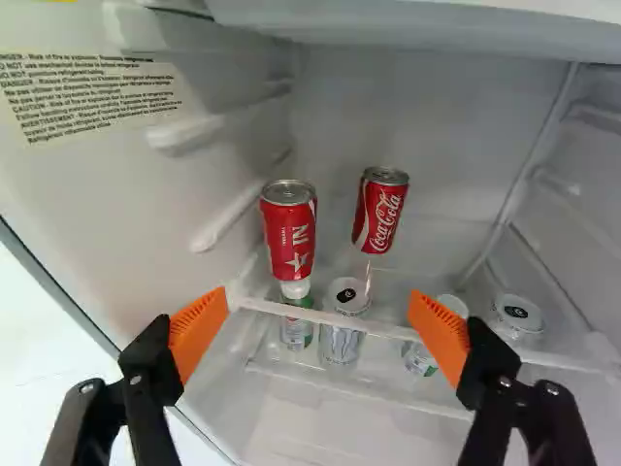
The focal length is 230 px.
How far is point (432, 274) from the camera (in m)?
0.499
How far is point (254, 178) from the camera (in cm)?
28.2
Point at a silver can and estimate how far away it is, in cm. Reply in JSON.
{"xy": [345, 298], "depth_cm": 27.8}
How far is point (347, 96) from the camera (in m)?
0.346
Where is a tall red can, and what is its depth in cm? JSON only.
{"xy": [382, 189], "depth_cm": 26.0}
